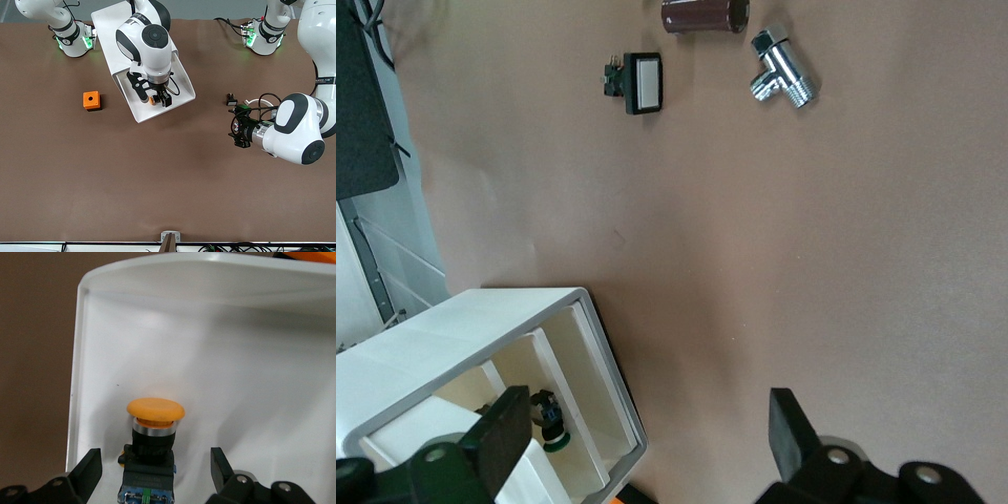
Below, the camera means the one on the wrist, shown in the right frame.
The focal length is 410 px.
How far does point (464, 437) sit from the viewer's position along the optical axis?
0.115m

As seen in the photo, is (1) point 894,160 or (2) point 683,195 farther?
(2) point 683,195

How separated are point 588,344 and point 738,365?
8.73 inches

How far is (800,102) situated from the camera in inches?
11.30

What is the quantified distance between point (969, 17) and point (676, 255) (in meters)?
0.298

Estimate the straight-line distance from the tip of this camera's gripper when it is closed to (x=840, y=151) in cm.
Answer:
23.4

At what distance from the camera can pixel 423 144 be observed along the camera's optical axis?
2.264 ft

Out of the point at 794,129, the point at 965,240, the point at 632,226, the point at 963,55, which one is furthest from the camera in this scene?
the point at 632,226

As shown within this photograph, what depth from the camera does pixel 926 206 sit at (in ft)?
0.912

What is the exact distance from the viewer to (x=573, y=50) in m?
0.415

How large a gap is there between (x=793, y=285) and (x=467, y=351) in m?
0.349

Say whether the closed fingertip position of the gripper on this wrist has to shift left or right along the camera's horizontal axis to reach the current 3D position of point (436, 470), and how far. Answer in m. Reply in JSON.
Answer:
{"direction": "left", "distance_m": 0.047}

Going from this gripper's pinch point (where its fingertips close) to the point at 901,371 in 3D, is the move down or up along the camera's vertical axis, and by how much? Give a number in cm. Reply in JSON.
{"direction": "down", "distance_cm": 3.3}

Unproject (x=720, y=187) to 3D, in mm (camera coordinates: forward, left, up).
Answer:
(372, -42, 63)

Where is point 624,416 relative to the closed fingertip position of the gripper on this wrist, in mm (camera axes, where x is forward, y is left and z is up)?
(432, 63, -173)

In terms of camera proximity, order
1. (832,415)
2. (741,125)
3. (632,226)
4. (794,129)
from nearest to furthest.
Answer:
(794,129) → (741,125) → (832,415) → (632,226)

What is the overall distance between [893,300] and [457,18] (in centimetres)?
59.2

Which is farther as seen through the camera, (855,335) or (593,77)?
(593,77)

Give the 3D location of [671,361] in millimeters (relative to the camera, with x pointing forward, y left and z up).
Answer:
(513, 5, -133)

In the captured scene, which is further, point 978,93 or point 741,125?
point 741,125

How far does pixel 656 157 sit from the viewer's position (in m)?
0.403

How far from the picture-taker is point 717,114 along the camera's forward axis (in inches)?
13.64

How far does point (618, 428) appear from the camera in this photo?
1.994ft

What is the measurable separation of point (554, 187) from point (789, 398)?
0.450 meters

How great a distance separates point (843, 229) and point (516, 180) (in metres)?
0.440

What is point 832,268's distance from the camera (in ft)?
1.103

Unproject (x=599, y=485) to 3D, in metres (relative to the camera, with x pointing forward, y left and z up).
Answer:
(0.555, 0.105, -0.313)
